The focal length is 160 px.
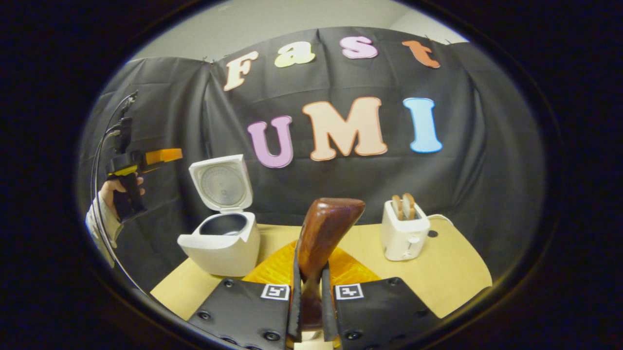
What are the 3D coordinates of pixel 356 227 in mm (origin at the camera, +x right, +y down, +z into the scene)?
(197, 248, 638)

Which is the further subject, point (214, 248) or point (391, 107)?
point (391, 107)

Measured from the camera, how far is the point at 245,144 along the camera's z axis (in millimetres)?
727

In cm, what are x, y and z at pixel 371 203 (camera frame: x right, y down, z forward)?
(29.1, 14.4, 71.9)

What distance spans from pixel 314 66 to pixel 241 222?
0.870 meters

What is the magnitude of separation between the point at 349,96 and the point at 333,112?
0.393 ft

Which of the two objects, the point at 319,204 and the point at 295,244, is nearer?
the point at 319,204

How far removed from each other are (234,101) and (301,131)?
42.7cm

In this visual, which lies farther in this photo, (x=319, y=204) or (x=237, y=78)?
(x=237, y=78)

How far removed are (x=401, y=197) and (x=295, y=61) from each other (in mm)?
940

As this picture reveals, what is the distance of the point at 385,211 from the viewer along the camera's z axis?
52.5cm

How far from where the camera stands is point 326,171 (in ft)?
2.400

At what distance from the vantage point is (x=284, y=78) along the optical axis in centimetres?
62.1

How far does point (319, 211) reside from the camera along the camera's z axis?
0.076 m

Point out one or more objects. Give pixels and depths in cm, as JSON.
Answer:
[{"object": "wooden spoon", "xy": [321, 238], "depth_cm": 7.8}, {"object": "open rice cooker", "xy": [221, 243], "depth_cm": 32.0}]

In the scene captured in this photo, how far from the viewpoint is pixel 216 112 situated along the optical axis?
691 mm

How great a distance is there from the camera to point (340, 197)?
29.60 inches

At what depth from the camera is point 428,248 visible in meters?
0.389
